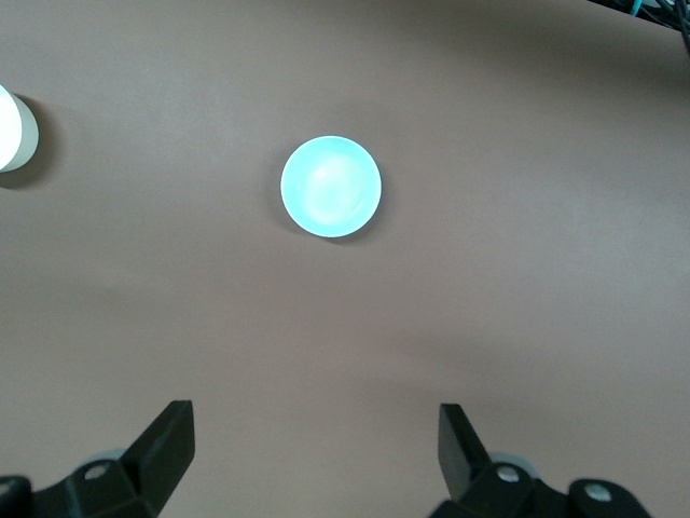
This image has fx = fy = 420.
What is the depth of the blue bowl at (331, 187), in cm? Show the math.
True span: about 12.3 cm
Edge pixels: (295, 151), (367, 222)
Span in pixels = sqrt((367 - 295)^2 + (222 - 151)^2) = 101 px
Depth = focal length * true span / span in pixels = 420 * 12.3 / 101 = 51.1 cm
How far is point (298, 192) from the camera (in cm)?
52.2
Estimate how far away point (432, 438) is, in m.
0.573
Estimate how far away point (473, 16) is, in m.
0.526
